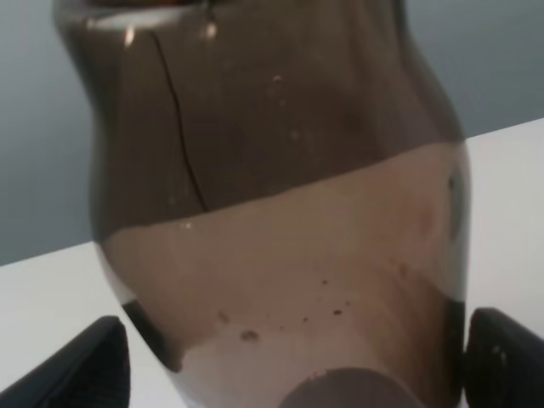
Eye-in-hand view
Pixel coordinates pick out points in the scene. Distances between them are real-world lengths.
d(pixel (60,303), pixel (486,178)):
9.8 inches
depth of pixel (526,276):
9.4 inches
sensor-to-pixel (39,121) distance:
16.2 inches
point-to-point distance pixel (14,116)–pixel (39,121):
0.7 inches
est. distance pixel (526,276) to pixel (495,174):
3.1 inches
pixel (14,116) range from camera:
16.1 inches
range to pixel (486,178):
11.7 inches
